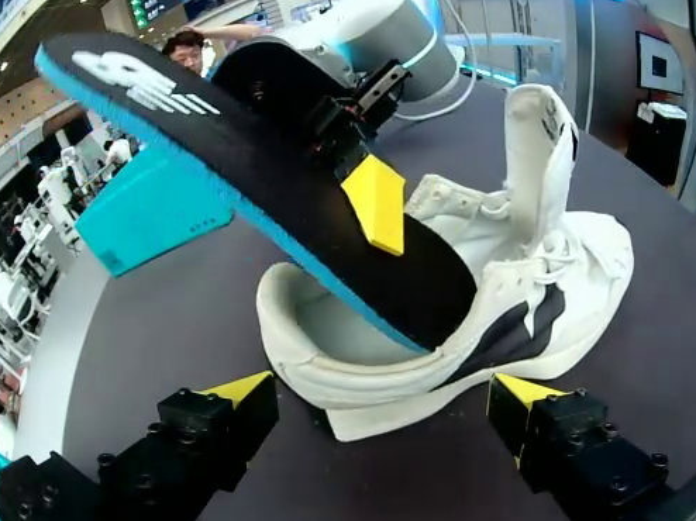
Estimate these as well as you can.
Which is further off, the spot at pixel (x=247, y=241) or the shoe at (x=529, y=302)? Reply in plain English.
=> It's the spot at pixel (x=247, y=241).
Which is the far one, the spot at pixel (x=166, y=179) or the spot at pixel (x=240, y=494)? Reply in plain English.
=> It would be the spot at pixel (x=166, y=179).
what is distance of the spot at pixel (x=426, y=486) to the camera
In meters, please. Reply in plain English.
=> Somewhere near 0.145 meters.
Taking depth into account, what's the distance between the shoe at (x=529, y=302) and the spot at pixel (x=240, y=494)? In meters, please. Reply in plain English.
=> I get 0.241 meters.
